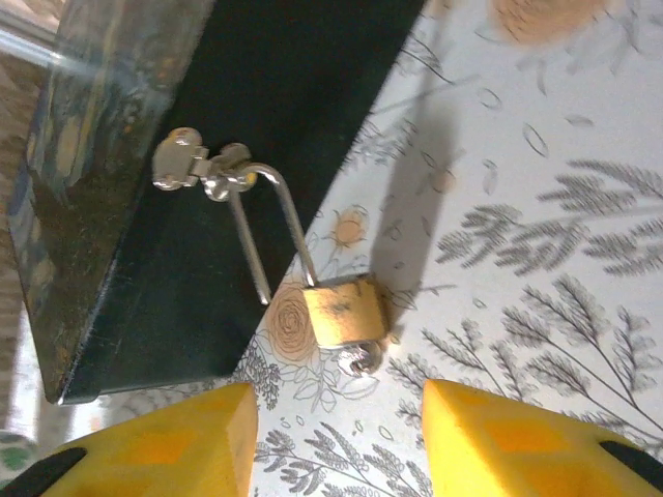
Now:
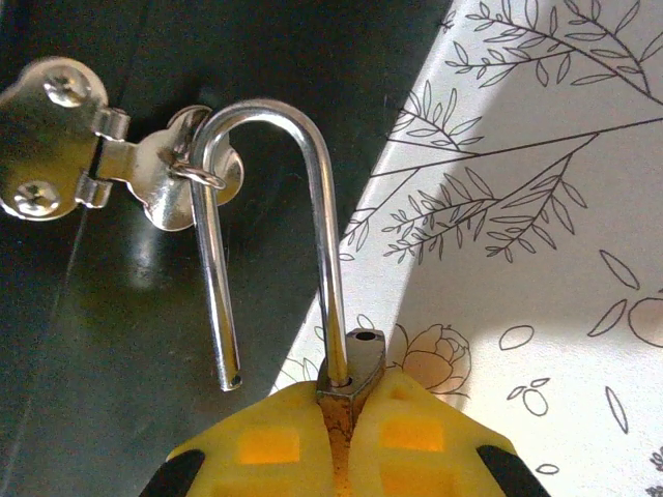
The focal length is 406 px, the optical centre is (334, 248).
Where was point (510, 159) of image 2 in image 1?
[387, 114]
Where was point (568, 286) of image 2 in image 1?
[409, 172]
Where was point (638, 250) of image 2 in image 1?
[436, 149]
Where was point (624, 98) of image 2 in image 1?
[432, 79]
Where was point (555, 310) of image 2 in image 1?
[404, 185]
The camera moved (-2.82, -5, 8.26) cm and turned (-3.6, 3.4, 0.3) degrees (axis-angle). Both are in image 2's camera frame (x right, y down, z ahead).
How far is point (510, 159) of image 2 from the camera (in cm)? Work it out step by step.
Same point in image 1: (387, 114)
Lens distortion: small
Corrected for the turn = (387, 114) rotated by (3.6, -3.4, -0.3) degrees = (363, 86)
Shift in x = 363 − 510 = -147 px
Pixels from centre = 363 − 334 = 29 px
Depth = (focal length × move right − pixels from centre × move ahead) ÷ shift = (406 × (-2.82) − 29 × 8.26) ÷ (-147) = (-1144.92 − 239.54) ÷ (-147) = -1384.46 ÷ (-147) = 9.4 cm
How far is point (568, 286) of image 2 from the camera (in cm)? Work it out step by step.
Same point in image 1: (409, 172)
Lens distortion: small
Corrected for the turn = (409, 172) rotated by (3.6, -3.4, -0.3) degrees = (385, 146)
Shift in x = 385 − 568 = -183 px
Pixels from centre = 385 − 334 = 51 px
Depth = (focal length × move right − pixels from centre × move ahead) ÷ shift = (406 × (-2.82) − 51 × 8.26) ÷ (-183) = (-1144.92 − 421.26) ÷ (-183) = -1566.18 ÷ (-183) = 8.6 cm
